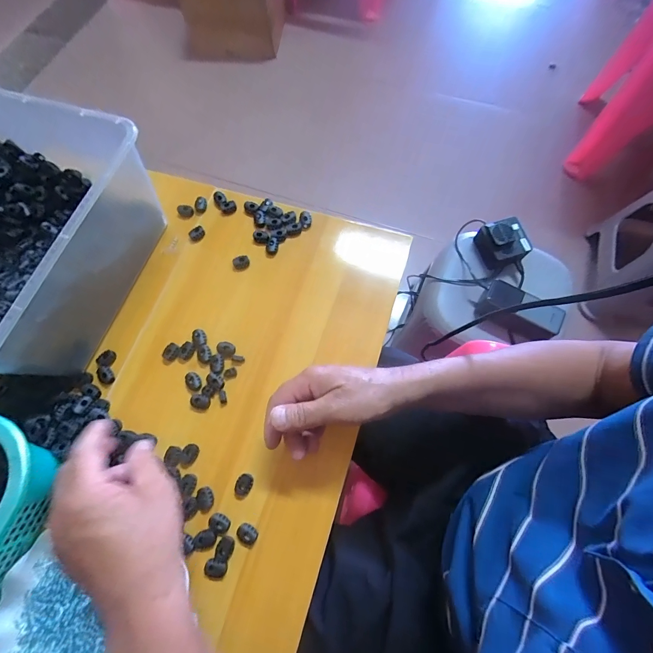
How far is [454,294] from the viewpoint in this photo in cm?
66.9

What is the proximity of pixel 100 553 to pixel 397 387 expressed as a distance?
248 millimetres

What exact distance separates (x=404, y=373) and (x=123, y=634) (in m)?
0.27

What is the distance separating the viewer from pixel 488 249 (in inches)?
26.02

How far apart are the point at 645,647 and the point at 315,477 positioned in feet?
0.88

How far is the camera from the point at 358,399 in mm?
303

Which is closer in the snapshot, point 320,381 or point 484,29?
point 320,381

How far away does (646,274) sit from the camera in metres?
0.80

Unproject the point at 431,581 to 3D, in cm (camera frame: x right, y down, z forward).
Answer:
(13.3, 32.2, 44.0)

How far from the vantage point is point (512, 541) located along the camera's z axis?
12.47 inches

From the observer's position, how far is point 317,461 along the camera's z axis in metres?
0.39

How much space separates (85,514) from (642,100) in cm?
153.4

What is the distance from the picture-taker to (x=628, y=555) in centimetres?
21.4

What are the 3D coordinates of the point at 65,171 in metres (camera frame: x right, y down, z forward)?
(-0.357, -0.211, 0.476)

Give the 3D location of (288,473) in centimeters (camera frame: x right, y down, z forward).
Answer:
(-4.2, 16.2, 38.4)

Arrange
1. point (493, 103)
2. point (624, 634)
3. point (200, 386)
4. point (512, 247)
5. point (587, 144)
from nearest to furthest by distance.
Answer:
1. point (624, 634)
2. point (200, 386)
3. point (512, 247)
4. point (587, 144)
5. point (493, 103)

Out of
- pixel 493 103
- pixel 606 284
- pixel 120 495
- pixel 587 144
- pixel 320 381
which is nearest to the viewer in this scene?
pixel 120 495

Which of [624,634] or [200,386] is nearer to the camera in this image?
[624,634]

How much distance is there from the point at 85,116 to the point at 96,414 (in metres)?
0.33

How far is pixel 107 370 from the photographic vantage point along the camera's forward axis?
424 mm

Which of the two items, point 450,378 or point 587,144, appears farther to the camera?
point 587,144

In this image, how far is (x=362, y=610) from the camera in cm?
39.4

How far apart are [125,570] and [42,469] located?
206mm
